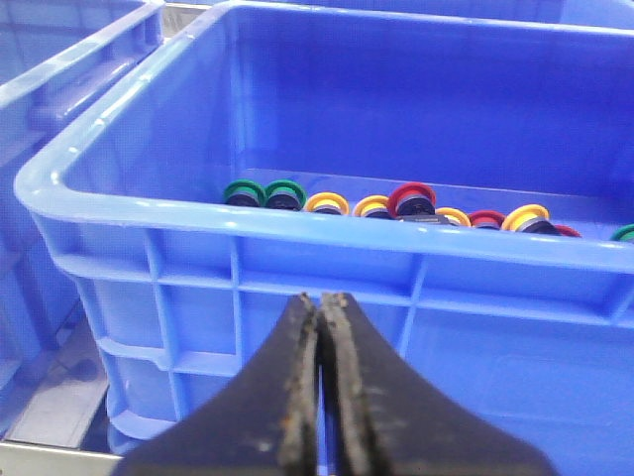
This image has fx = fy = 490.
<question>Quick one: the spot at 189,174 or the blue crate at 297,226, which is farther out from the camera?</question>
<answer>the spot at 189,174</answer>
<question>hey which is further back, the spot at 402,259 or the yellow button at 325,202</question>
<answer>the yellow button at 325,202</answer>
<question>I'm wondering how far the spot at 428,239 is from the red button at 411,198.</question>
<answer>22.9 cm</answer>
